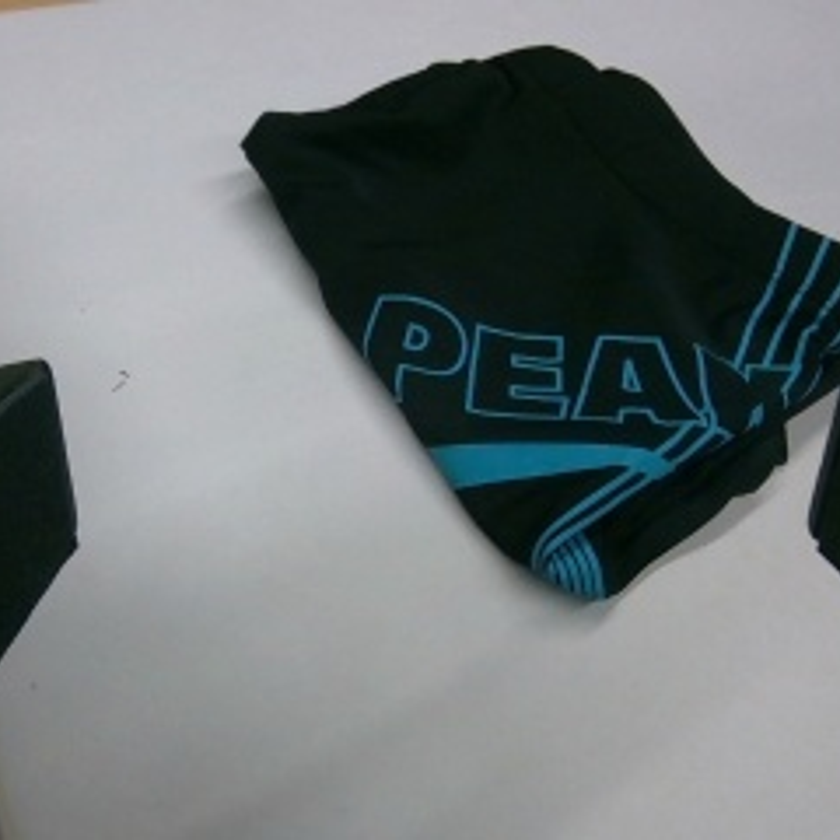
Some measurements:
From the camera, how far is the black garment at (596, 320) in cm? 25.0 cm
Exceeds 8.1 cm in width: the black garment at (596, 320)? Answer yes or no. yes
